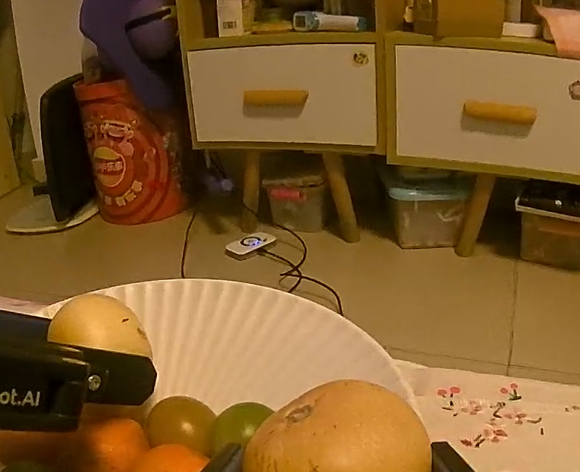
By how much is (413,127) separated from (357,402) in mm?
874

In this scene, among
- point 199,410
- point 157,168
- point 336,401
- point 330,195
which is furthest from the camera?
point 157,168

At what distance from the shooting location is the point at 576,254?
3.109ft

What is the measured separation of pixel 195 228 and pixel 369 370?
3.483 feet

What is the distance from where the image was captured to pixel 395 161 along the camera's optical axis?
988 millimetres

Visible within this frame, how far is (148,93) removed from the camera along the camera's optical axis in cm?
117.1

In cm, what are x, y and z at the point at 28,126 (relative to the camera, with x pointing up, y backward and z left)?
(38.4, -169.9, 85.8)

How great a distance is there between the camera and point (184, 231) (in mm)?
1238

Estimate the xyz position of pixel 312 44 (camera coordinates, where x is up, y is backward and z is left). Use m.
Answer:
(0.336, -0.947, -0.035)

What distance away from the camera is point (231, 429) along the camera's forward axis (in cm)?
18.6

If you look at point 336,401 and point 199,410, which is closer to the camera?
point 336,401

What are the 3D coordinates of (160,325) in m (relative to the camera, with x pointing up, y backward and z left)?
(-0.041, -0.261, 0.062)

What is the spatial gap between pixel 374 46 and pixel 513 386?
0.774 m

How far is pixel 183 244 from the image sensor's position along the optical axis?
3.863ft

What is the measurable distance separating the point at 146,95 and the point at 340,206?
48.4 cm

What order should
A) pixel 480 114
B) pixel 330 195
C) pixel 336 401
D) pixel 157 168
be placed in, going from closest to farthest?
pixel 336 401, pixel 480 114, pixel 330 195, pixel 157 168

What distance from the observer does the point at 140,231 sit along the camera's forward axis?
127.6 cm

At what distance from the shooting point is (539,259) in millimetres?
984

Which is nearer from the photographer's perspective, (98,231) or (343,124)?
(343,124)

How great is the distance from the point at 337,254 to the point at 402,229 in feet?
0.443

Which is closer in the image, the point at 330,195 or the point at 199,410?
the point at 199,410

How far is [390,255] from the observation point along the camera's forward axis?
106.5 centimetres

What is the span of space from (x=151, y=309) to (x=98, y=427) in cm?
8.2
